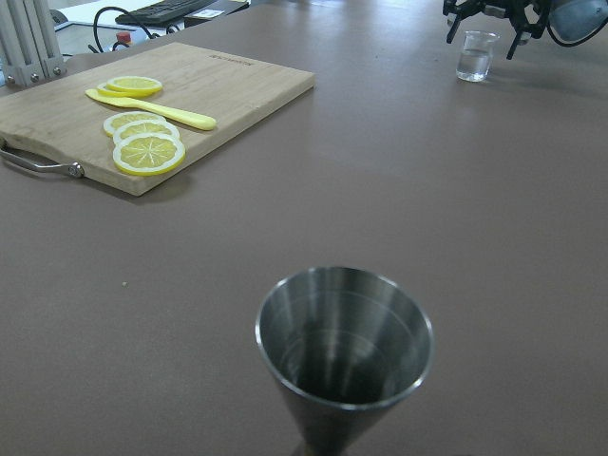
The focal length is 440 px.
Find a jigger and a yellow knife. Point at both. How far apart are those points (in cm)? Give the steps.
Jigger: pixel (345, 341), depth: about 14.4 cm
Yellow knife: pixel (193, 119), depth: about 42.9 cm
Difference in the image plane: about 18.8 cm
Depth difference = 42.9 - 14.4 = 28.5 cm
Straight-line distance = sqrt(difference in the image plane^2 + depth difference^2) = sqrt(18.8^2 + 28.5^2) = 34.1 cm
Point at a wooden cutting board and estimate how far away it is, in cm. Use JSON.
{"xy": [51, 121], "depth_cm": 42.7}
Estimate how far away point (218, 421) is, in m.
0.216
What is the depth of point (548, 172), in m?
0.438
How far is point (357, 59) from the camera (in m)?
0.708
